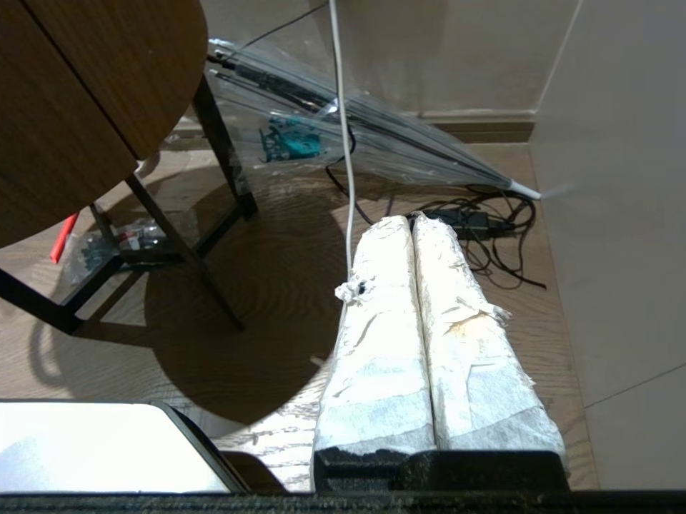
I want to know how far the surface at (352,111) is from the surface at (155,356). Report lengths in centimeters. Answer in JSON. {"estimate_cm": 49.7}
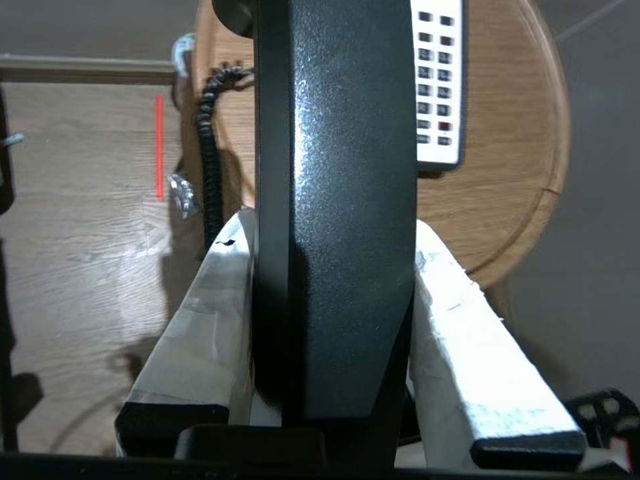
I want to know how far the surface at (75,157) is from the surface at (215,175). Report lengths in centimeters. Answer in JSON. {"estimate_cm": 65.0}
